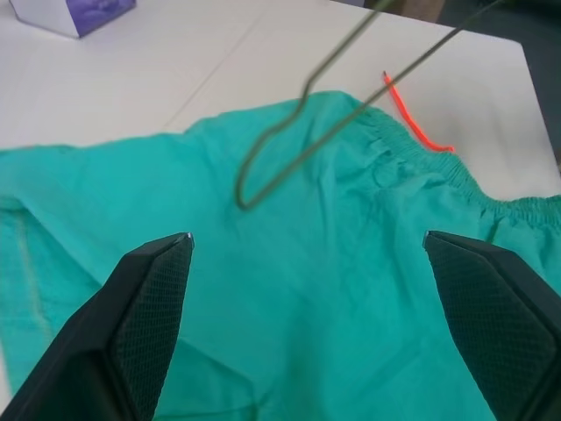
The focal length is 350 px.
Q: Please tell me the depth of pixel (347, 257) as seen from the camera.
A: Its depth is about 23.3 cm.
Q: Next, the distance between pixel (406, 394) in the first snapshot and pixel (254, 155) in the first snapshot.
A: About 19.3 cm apart.
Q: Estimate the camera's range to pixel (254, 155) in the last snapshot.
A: I'd say 27.8 cm.
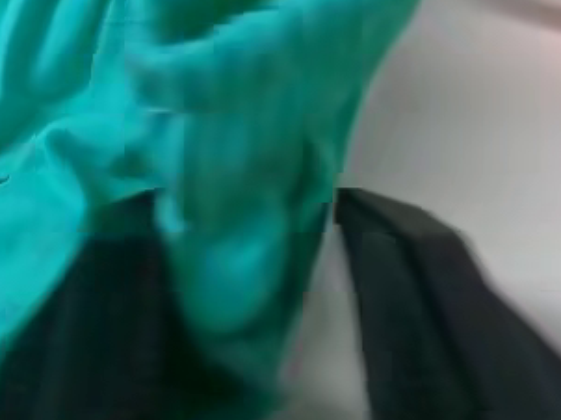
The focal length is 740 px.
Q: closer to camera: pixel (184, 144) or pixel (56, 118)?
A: Pixel (184, 144) is closer to the camera.
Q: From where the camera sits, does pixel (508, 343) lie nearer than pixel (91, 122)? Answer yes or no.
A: Yes.
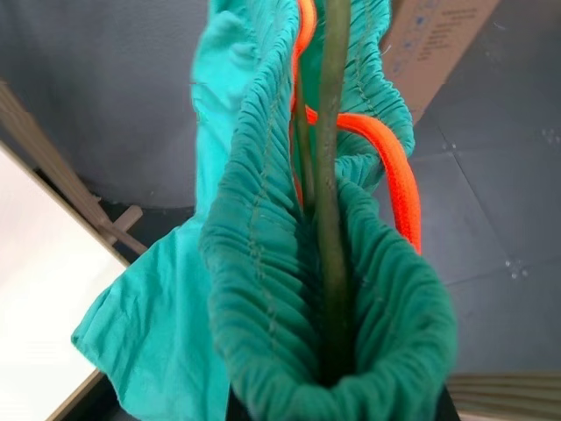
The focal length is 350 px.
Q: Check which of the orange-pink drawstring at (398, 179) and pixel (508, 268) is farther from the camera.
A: Pixel (508, 268) lies farther out.
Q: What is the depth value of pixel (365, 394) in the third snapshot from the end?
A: 18.3 cm, roughly.
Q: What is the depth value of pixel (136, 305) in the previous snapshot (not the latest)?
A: 6.7 cm.
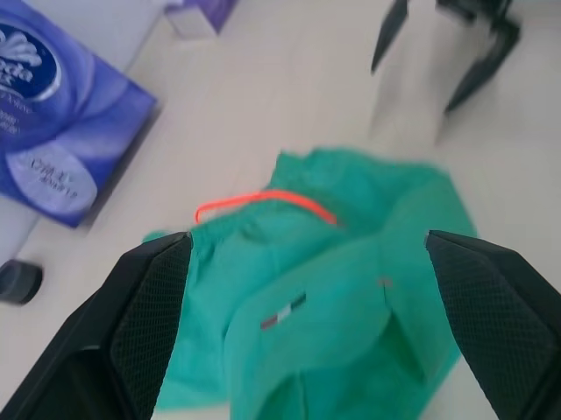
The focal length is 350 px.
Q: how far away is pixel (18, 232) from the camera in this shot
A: Pixel (18, 232) sits about 54.5 cm away.
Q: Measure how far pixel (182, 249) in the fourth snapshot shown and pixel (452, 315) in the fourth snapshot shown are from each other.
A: About 7.4 cm apart.
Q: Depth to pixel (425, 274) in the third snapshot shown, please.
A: 7.0 cm or so.
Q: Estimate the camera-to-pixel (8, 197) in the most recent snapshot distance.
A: 42.6 cm.
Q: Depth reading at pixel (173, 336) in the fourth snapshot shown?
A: About 8.6 cm from the camera.
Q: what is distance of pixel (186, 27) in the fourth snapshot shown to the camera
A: 58.6 cm.
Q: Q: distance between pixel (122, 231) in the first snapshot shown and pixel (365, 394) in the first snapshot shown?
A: Roughly 17.4 cm.
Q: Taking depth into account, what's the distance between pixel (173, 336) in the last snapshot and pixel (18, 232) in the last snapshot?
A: The distance is about 60.4 cm.
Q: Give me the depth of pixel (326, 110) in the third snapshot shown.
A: I'd say 9.4 cm.
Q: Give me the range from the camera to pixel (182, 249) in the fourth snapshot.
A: Approximately 9.7 cm.
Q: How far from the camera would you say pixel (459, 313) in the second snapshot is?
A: Roughly 7.3 cm from the viewpoint.
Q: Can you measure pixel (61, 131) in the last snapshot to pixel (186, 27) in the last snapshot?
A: roughly 28.1 cm
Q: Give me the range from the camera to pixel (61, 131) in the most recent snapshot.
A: Looks like 45.4 cm.
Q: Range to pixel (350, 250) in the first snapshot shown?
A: 23.7 cm from the camera.
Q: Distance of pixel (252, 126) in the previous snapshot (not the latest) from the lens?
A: Estimated at 8.9 cm.
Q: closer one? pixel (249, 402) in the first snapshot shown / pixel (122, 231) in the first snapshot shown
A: Pixel (249, 402) in the first snapshot shown is nearer.
